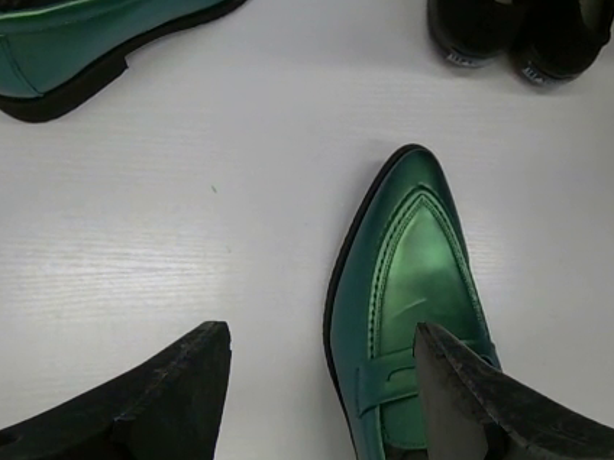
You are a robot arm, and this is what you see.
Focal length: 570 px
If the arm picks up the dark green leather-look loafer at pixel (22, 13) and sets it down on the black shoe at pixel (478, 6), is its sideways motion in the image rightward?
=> yes
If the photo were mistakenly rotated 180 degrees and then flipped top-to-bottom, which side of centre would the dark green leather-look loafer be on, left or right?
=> right
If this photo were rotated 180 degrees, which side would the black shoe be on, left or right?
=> left
